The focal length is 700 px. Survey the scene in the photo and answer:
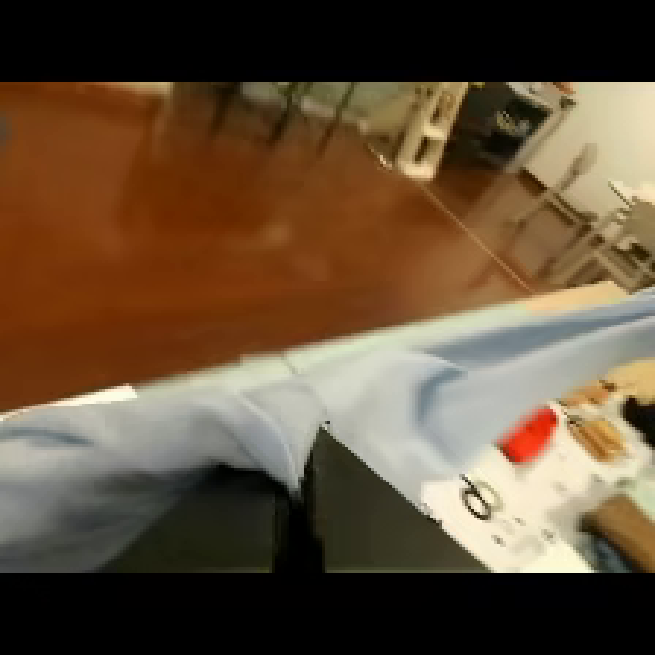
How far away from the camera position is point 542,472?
1.41 m

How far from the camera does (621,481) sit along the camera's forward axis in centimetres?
158.6

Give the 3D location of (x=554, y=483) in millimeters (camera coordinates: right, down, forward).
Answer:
(498, 291, 1407)

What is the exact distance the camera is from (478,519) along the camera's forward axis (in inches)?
45.91

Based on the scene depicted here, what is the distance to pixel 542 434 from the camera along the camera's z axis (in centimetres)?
152.1

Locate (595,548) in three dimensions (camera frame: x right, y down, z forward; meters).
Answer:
(0.541, 0.391, 1.311)

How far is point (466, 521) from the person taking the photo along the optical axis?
1.14 meters

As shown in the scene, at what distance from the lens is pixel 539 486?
1.36 metres

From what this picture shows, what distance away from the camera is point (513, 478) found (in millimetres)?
1331

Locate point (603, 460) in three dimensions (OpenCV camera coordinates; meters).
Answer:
(0.683, 0.279, 1.608)

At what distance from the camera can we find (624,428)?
180.9 centimetres

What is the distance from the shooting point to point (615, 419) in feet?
5.95
